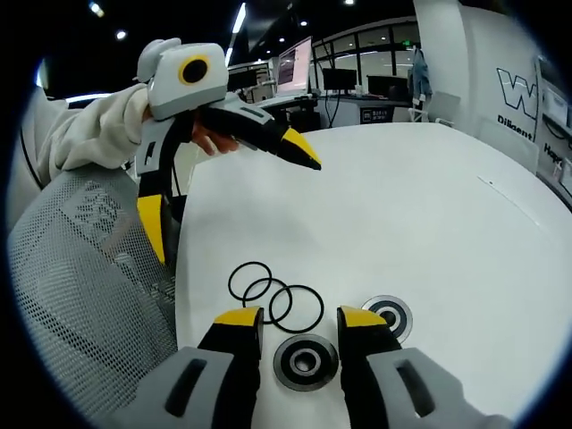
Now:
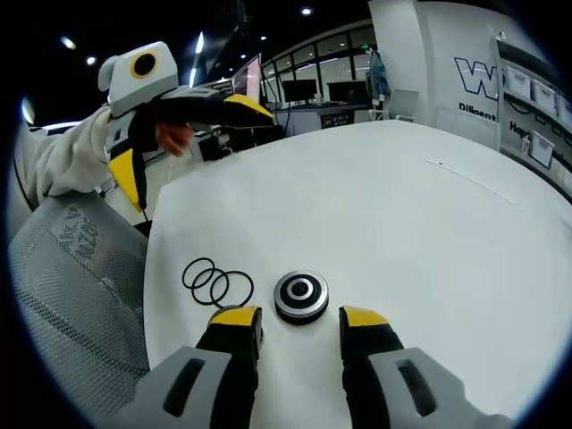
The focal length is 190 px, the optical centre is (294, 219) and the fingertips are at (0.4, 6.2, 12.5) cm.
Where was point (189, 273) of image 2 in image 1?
[239, 279]
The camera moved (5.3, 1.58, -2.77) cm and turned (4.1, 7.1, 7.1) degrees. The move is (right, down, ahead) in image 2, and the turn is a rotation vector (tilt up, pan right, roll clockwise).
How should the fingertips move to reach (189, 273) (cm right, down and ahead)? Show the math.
In image 1: (239, 279)
Lens distortion: too large to triangulate
Depth by eye ≈ 18.6 cm
Right of the camera ≈ -11.9 cm
Down from the camera ≈ 6.1 cm
Offset = (right, down, depth) − fingertips = (-11.9, 6.1, 18.6) − (0.4, 6.2, 12.5) = (-12.3, -0.1, 6.1) cm
Between the fingers? no
